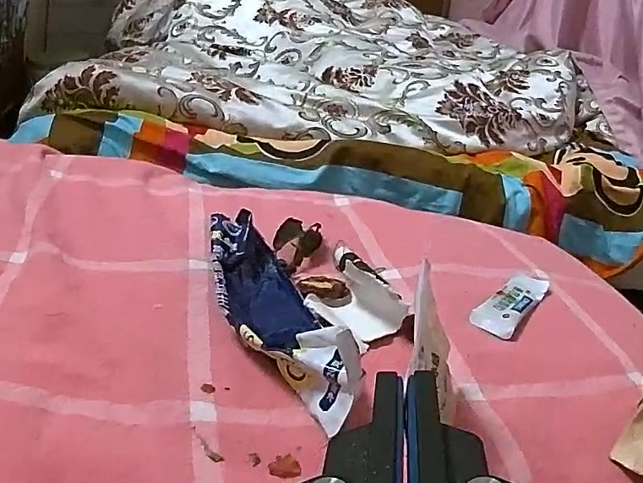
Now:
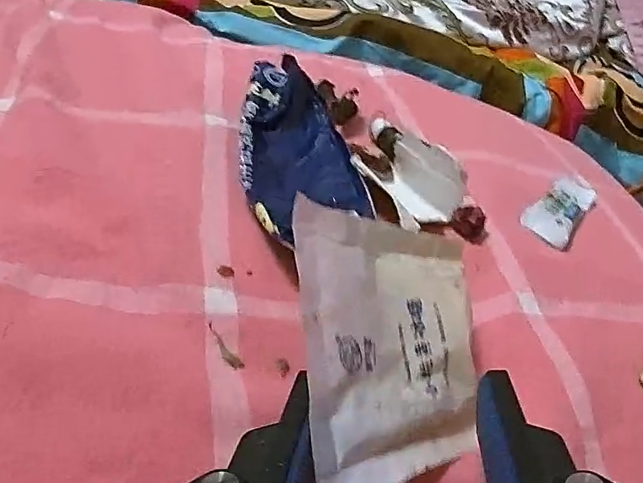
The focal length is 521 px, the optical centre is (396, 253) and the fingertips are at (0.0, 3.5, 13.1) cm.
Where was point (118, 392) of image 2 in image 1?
out of view
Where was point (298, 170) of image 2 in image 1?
[258, 306]
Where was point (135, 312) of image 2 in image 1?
[133, 423]
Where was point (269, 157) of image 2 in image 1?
[237, 293]
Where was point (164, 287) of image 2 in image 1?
[157, 403]
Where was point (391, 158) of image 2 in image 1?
[347, 283]
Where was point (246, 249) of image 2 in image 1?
[225, 369]
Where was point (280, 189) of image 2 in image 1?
[248, 319]
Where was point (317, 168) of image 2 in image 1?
[272, 306]
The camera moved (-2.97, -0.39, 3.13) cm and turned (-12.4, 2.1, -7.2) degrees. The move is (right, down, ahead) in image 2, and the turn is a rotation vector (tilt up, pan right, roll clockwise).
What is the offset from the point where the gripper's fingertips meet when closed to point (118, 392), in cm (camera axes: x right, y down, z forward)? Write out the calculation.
In image 1: out of view, so can't triangulate
Depth ≈ 11.3 cm
Right of the camera ≈ -6.9 cm
Down from the camera ≈ 3.5 cm
Offset = (right, down, depth) - fingertips = (-6.9, 3.5, 11.3) - (0.0, 3.5, 13.1) = (-6.9, 0.0, -1.8) cm
If I closed now, would that point be between the fingertips? no
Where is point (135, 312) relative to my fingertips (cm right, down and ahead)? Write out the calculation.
In image 1: (133, 423)
Lens distortion: too large to triangulate
Depth ≈ 13.2 cm
Right of the camera ≈ -7.3 cm
Down from the camera ≈ 1.6 cm
Offset = (right, down, depth) - fingertips = (-7.3, 1.6, 13.2) - (0.0, 3.5, 13.1) = (-7.3, -1.9, 0.1) cm
If I closed now, would that point be between the fingertips? no
